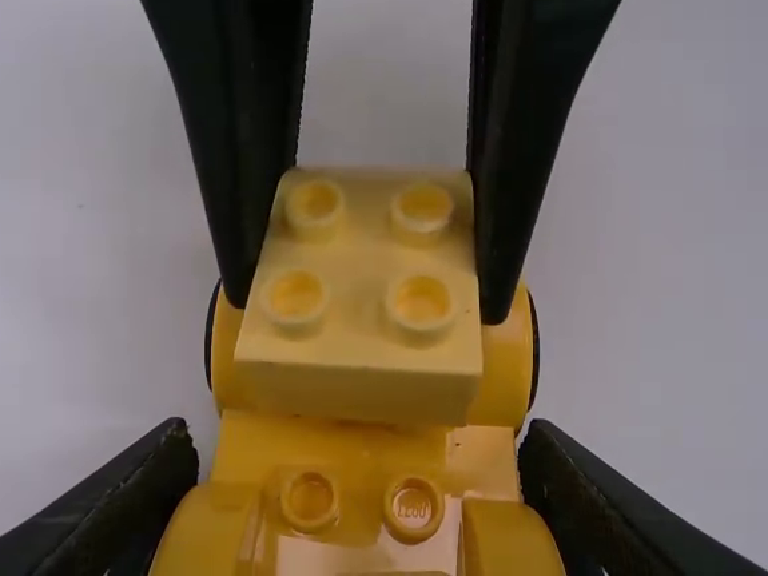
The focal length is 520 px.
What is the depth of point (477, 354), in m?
0.071
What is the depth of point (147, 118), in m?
0.170
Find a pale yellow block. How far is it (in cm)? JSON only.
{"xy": [321, 352], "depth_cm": 7.2}
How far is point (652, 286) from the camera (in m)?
0.132
